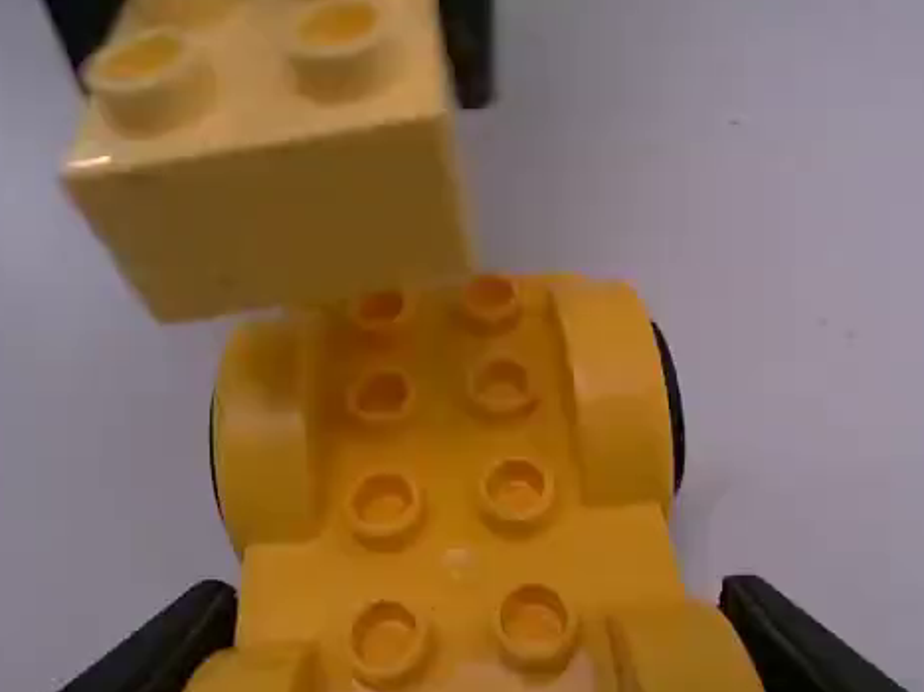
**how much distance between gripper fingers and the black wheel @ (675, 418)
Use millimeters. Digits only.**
35

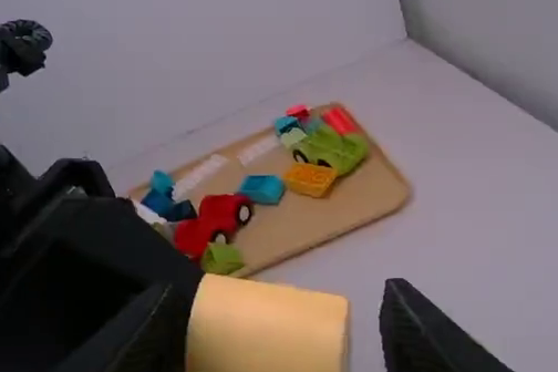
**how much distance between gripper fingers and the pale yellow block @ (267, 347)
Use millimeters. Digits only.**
15

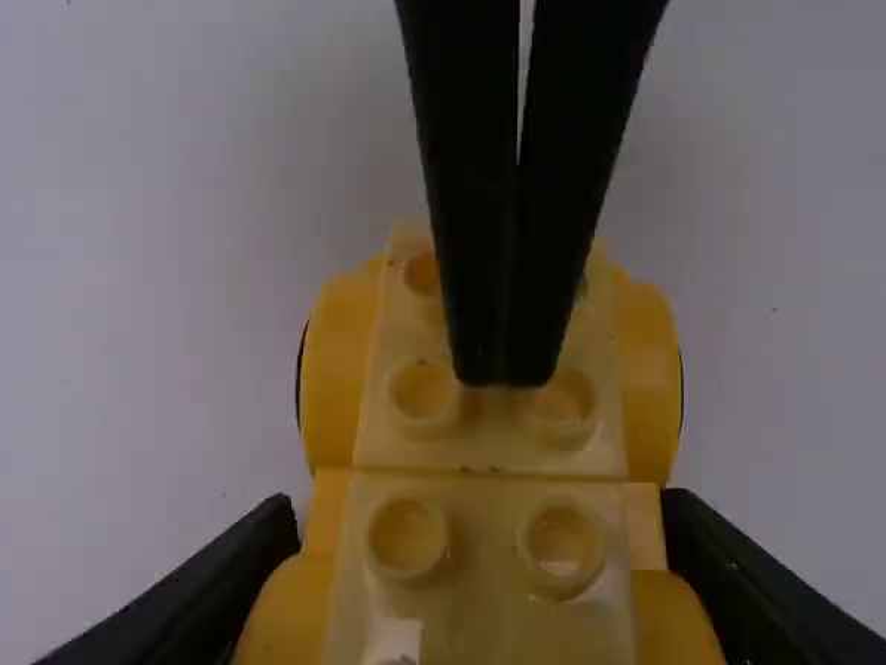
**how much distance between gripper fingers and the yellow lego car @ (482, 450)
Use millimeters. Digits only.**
37

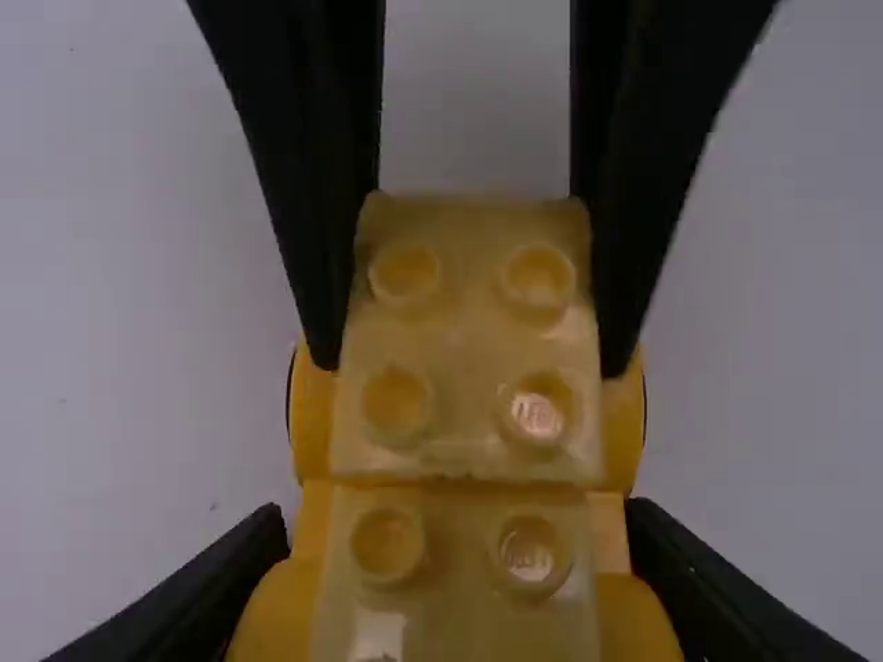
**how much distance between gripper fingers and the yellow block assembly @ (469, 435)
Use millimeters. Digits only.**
37

